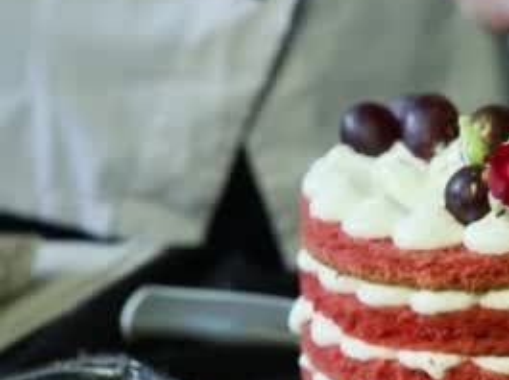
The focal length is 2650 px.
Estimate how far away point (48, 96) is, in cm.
155.5
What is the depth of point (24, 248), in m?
1.237
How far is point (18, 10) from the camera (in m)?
1.551
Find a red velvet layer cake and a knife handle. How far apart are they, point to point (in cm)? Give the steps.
Red velvet layer cake: pixel (498, 332), depth ≈ 98.0 cm
Knife handle: pixel (206, 315), depth ≈ 119.0 cm
Offset in the image plane ≈ 13.8 cm
Depth offset = 119.0 - 98.0 = 21.0 cm
Straight-line distance = √(offset in the image plane² + depth offset²) = √(13.8² + 21.0²) = 25.1 cm
